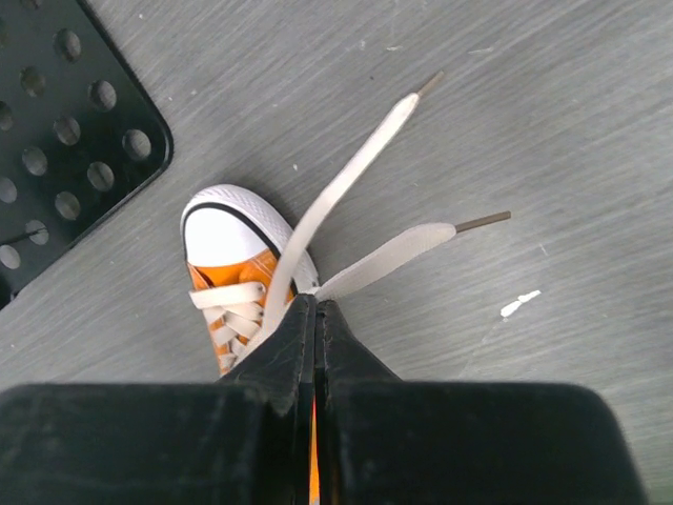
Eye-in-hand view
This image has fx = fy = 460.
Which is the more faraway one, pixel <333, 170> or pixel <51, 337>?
Pixel <51, 337>

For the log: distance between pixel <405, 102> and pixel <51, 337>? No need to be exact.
44 centimeters

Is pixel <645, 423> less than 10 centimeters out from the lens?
No

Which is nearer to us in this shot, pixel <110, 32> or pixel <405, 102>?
Pixel <405, 102>

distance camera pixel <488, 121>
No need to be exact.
25 centimeters

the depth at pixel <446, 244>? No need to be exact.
28 centimeters

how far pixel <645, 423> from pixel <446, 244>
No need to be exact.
16 centimeters

